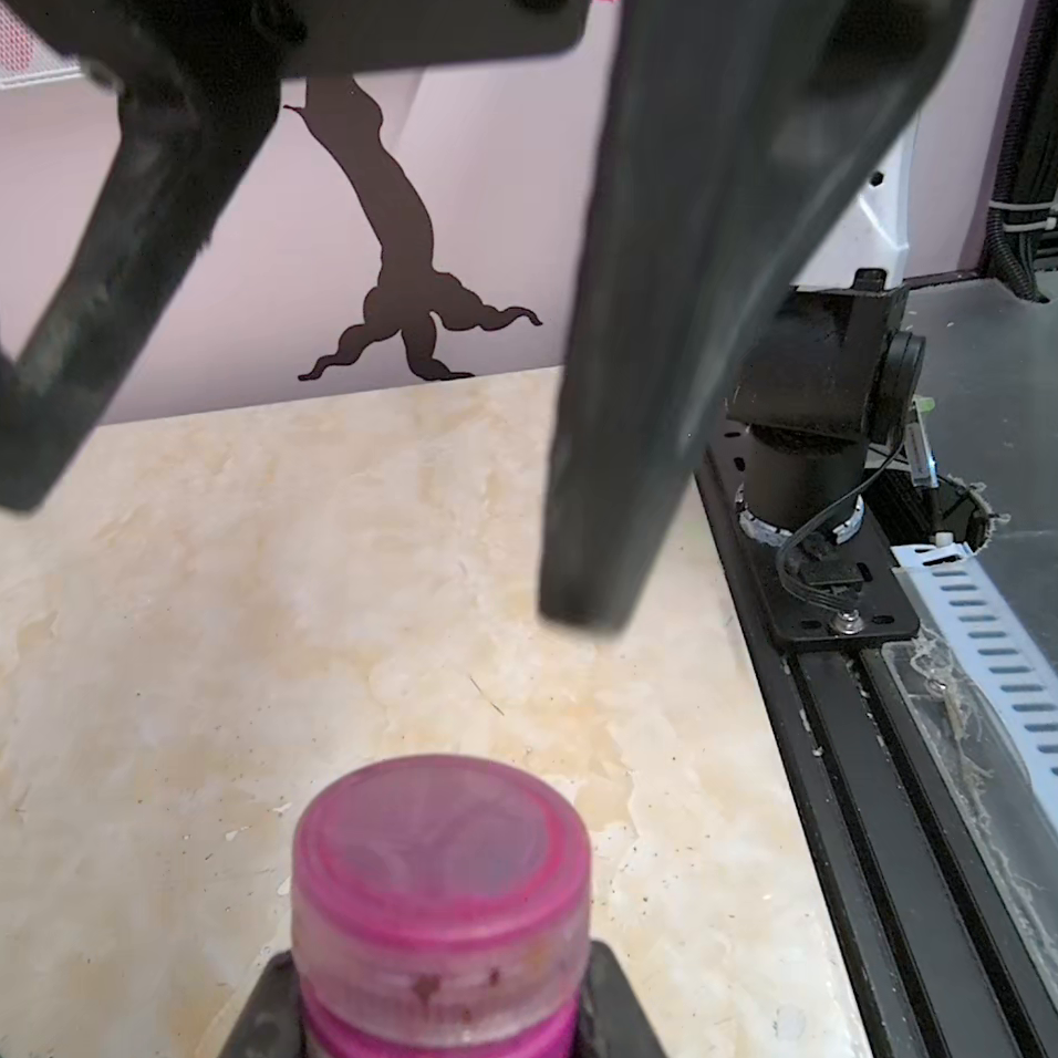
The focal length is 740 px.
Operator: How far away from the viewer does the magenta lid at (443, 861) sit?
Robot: 8 centimetres
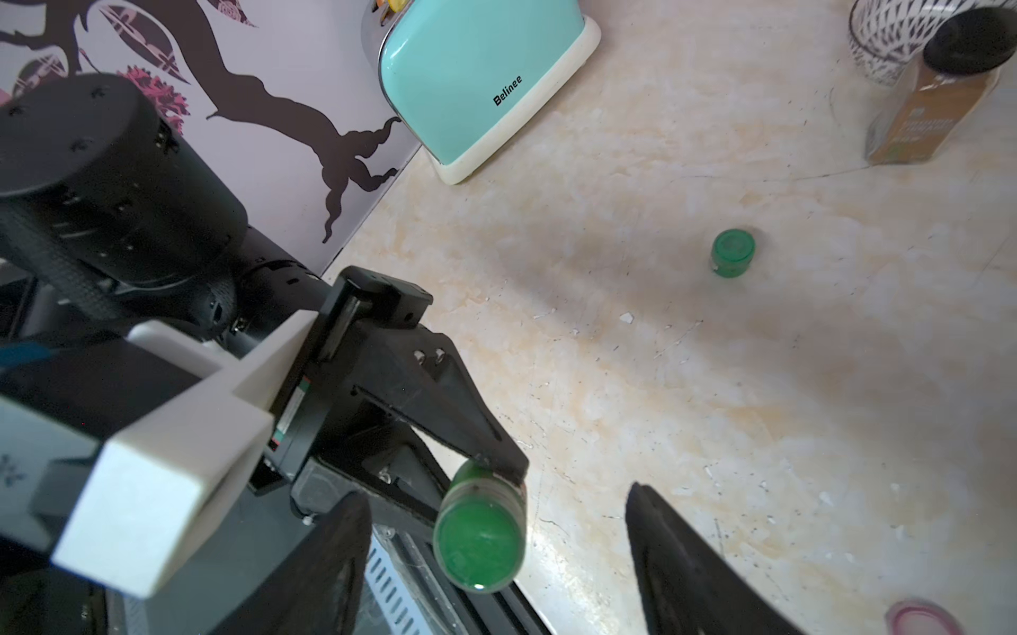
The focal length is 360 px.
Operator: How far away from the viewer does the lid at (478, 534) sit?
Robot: 12 centimetres
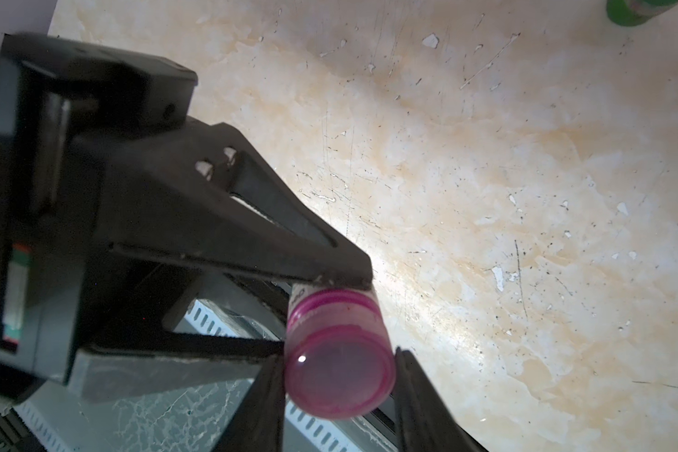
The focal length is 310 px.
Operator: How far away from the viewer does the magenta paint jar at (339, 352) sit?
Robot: 9 centimetres
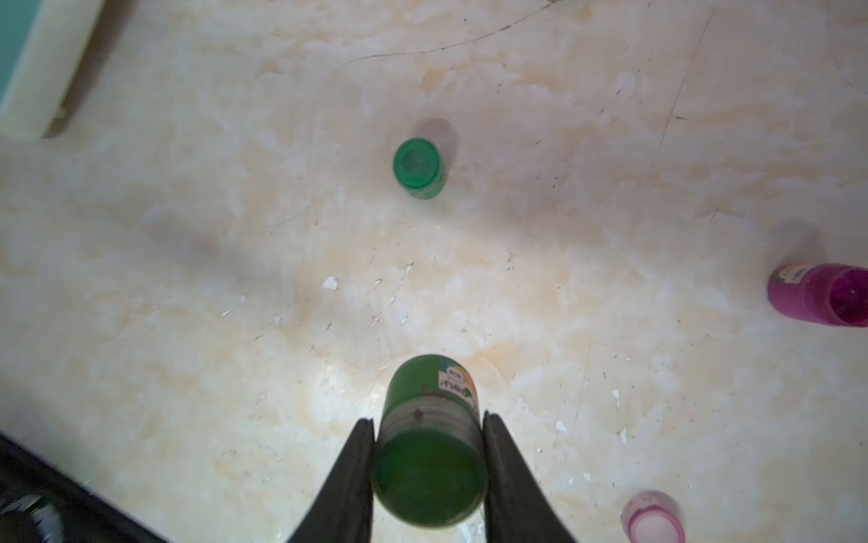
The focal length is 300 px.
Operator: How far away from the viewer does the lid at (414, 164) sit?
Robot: 20 centimetres
